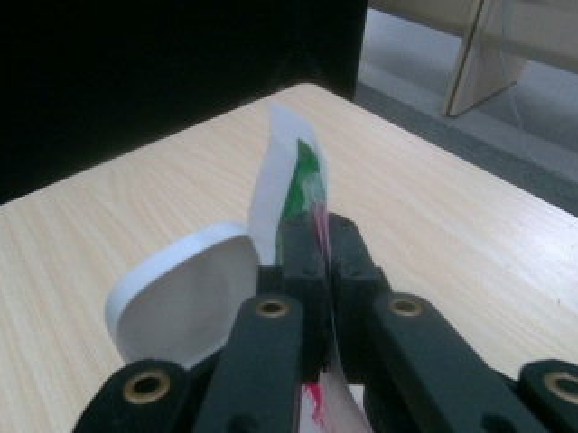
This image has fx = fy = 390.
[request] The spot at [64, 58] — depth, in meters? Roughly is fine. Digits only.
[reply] 0.79
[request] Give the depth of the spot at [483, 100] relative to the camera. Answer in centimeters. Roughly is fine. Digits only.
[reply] 176
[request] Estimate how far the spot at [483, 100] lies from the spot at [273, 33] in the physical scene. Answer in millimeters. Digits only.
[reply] 1090
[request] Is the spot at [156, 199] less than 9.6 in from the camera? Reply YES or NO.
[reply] NO
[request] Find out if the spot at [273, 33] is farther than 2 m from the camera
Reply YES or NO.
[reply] NO
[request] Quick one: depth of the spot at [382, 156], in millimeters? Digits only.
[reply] 482
